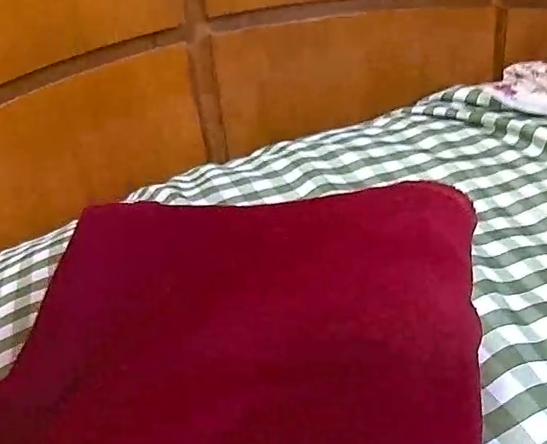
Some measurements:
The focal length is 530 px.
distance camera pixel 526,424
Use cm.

21.2 cm

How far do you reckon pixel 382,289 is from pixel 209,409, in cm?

9.2 cm

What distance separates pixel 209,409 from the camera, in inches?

7.1 in

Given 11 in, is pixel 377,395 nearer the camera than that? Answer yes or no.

Yes

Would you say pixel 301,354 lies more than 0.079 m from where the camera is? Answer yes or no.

Yes

